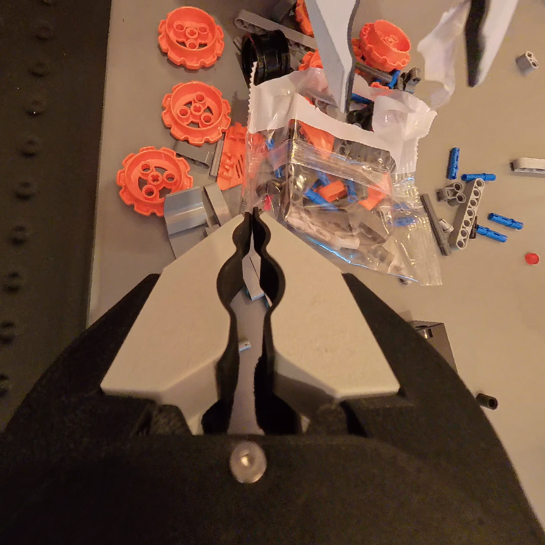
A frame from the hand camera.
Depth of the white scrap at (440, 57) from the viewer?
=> That's 14.7 centimeters.
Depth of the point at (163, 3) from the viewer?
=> That's 18.3 centimeters.
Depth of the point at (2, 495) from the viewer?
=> That's 4.9 centimeters.
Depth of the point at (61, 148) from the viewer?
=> That's 14.6 centimeters.
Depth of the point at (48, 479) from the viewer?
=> That's 5.1 centimeters.
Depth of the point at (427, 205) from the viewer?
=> That's 21.5 centimeters.
